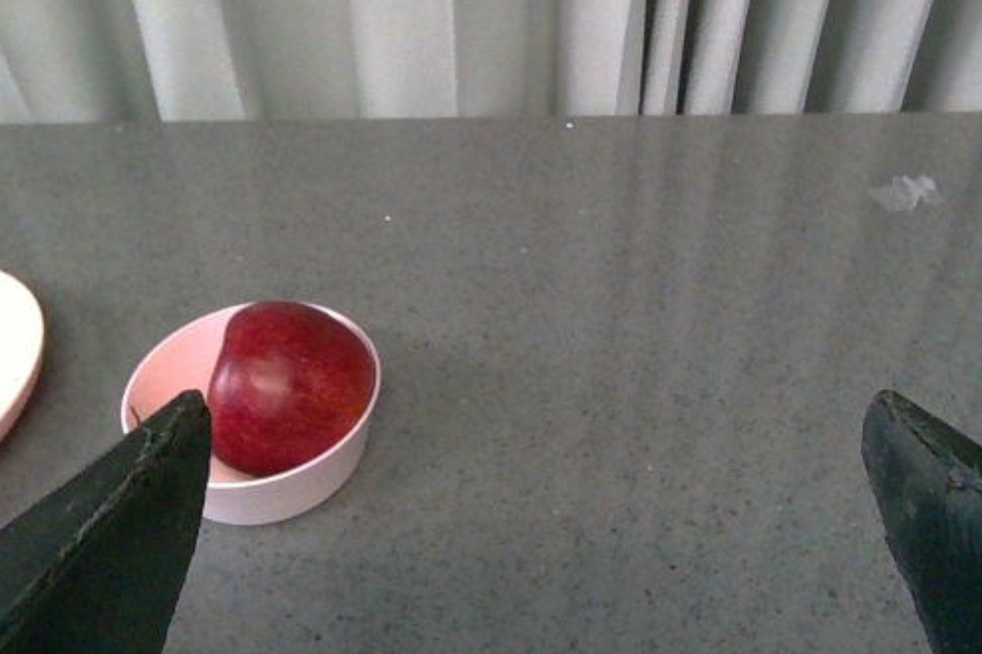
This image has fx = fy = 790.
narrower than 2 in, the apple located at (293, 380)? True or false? false
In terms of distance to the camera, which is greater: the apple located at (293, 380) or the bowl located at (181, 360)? the bowl
